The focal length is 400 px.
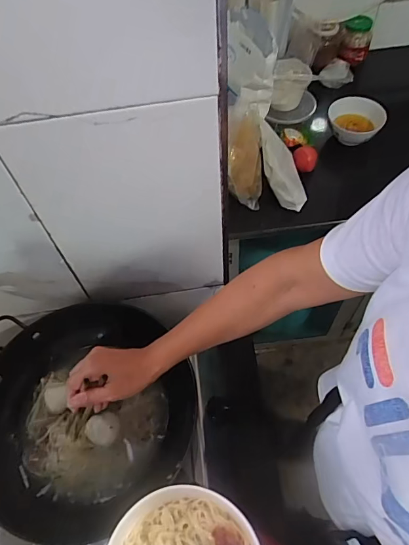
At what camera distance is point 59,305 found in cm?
75.2

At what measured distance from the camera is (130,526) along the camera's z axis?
16.16 inches

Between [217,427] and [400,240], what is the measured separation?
115.7 cm

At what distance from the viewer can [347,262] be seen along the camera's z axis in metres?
0.384

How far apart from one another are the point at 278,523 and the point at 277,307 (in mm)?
1021

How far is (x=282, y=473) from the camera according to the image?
1.295 m

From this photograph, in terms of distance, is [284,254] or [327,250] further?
[284,254]

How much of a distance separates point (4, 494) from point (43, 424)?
113mm

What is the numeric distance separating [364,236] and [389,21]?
1.024 metres

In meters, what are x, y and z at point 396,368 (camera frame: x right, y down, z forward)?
(0.155, 0.078, 0.326)

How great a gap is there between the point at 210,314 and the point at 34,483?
0.394 metres

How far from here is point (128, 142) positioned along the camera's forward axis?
1.507 ft

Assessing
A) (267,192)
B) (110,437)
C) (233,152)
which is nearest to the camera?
(110,437)

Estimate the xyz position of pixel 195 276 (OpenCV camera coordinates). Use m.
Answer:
(-0.016, 0.006, 0.723)

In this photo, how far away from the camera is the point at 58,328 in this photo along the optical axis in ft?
2.286

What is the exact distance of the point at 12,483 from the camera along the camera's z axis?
0.602 meters

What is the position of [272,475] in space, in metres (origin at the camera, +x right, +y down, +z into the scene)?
(0.217, 0.648, 1.288)

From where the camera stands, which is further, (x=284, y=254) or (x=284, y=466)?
(x=284, y=466)

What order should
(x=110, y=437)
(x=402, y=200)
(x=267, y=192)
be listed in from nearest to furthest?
(x=402, y=200), (x=110, y=437), (x=267, y=192)

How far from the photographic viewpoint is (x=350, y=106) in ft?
3.059

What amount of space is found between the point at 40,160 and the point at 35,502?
19.03 inches

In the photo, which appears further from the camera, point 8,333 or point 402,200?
point 8,333

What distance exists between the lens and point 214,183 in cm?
54.1
